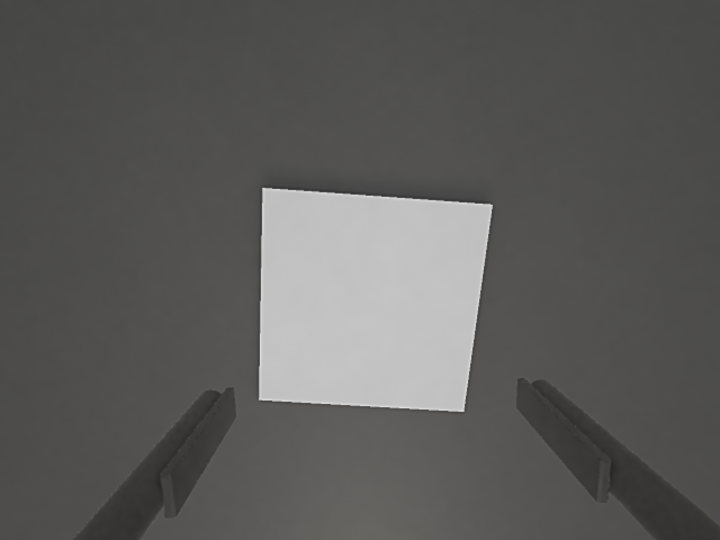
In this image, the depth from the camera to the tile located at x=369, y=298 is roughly 166mm.
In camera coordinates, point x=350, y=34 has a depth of 148mm.
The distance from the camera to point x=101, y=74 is 150mm.
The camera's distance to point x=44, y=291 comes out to 168mm.
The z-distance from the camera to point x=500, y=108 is 154mm.
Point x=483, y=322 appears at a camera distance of 173mm.
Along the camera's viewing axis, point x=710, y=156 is 159mm out.
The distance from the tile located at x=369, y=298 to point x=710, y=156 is 176mm.
